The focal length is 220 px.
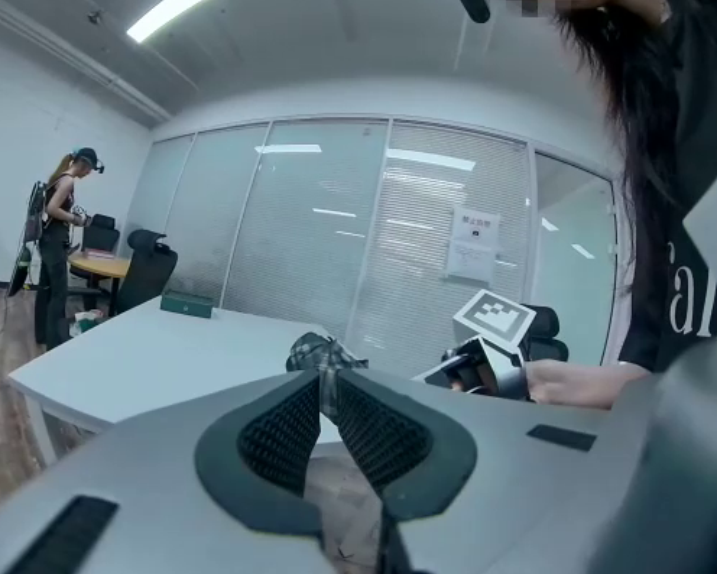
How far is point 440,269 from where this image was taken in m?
1.359

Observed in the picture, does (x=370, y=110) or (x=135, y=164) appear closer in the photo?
(x=370, y=110)

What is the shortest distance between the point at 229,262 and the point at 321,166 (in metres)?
1.062

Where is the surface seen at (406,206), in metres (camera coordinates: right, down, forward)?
(0.331, -0.531, 1.389)

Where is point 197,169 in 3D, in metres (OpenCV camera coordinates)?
(-1.603, -1.171, 1.639)

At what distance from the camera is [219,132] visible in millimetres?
1613

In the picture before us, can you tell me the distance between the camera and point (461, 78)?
4.294 ft

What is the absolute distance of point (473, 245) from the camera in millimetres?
1323

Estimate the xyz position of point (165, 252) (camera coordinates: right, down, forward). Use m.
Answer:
(-1.136, -0.185, 0.982)

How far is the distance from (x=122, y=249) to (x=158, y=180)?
1051 mm

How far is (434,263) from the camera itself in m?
1.366

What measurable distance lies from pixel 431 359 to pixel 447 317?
11.05 inches

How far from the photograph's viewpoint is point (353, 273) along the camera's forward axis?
1.434m

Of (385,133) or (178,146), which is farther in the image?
(178,146)

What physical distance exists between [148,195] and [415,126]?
2.973m

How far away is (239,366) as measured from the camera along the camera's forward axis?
58.6 centimetres

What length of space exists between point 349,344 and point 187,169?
2.359m

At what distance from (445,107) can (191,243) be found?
8.133 feet

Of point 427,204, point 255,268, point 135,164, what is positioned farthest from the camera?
point 135,164

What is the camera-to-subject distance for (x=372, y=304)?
1.417m

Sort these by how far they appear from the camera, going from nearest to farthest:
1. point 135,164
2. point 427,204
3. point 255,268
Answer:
1. point 427,204
2. point 255,268
3. point 135,164

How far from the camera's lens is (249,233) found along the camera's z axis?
1539 mm

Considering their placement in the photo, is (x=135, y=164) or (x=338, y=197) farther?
(x=135, y=164)
